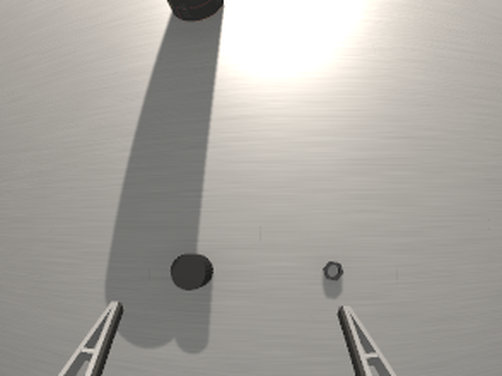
- jaw tips to the nut forward along the gripper's axis (centimeters): 7.5
- the cap near (192, 272) side-to-side offset from the fingertips (centimeters): left by 2.7
- the surface at (40, 103) from fingertips, gripper axes (centimeters): left by 20.3, up by 6.3, forward by 21.1
